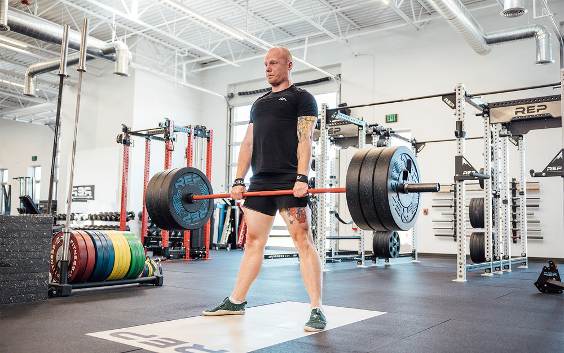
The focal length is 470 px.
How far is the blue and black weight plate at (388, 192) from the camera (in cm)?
202.7
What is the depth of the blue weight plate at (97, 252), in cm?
324.2
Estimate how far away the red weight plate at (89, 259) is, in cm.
317.8
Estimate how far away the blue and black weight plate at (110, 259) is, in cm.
331.2
